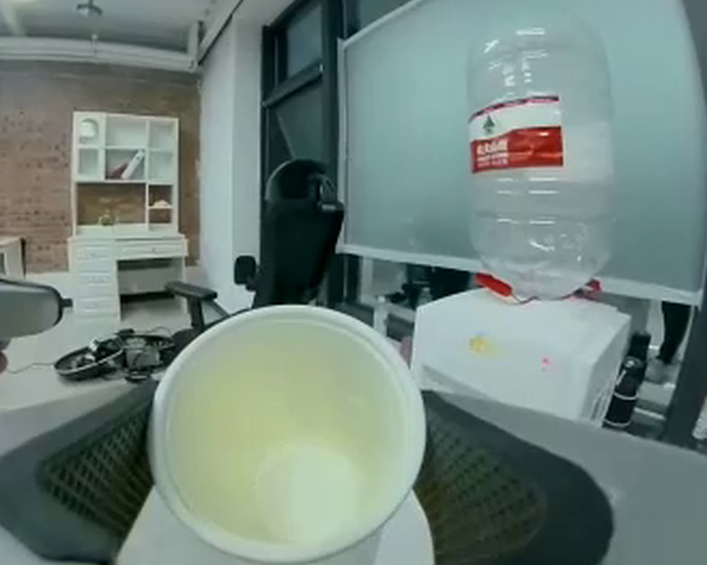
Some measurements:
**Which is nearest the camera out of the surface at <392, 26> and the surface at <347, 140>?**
The surface at <392, 26>.

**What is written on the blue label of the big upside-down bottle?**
The label on the big bottle is red and white, not blue, and its writing is too blurry to read with confidence.

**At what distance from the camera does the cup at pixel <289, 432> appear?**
Approximately 0.10 meters.

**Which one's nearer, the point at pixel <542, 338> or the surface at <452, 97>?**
The point at pixel <542, 338>.

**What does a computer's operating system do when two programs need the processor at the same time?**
It schedules them, either by switching quickly between them or by running them on separate cores.

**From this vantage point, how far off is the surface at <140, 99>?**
Approximately 2.33 meters.

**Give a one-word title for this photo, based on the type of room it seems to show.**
Office

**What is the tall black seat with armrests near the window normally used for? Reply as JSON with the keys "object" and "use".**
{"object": "office chair", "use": "sitting at a desk"}

